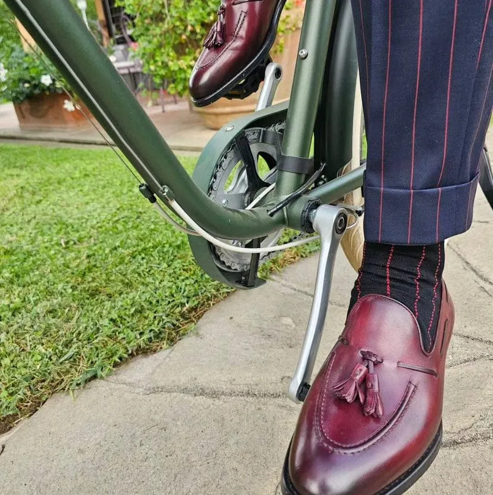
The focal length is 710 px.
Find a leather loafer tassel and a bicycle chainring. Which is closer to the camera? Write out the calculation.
Leather loafer tassel: at (372, 395), depth ≈ 52.3 cm
Bicycle chainring: at (246, 189), depth ≈ 73.5 cm
Comparison: 52.3 < 73.5
Closer: leather loafer tassel
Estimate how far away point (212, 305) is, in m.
0.898
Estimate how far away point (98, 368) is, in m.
0.769
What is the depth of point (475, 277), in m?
0.902
